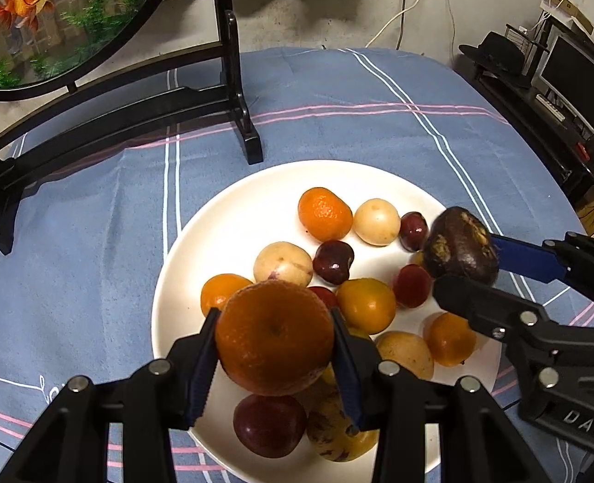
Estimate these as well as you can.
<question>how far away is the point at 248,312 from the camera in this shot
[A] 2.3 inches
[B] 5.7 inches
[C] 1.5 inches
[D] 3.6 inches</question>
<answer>[D] 3.6 inches</answer>
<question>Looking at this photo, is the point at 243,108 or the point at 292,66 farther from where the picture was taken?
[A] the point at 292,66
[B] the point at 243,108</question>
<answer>[A] the point at 292,66</answer>
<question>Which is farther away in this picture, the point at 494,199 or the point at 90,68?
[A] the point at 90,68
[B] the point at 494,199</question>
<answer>[B] the point at 494,199</answer>
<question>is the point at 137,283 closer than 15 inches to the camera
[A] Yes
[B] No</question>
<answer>[A] Yes</answer>
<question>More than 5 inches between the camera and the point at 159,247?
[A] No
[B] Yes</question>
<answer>[B] Yes</answer>
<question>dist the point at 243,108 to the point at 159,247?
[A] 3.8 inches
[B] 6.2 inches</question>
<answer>[B] 6.2 inches</answer>
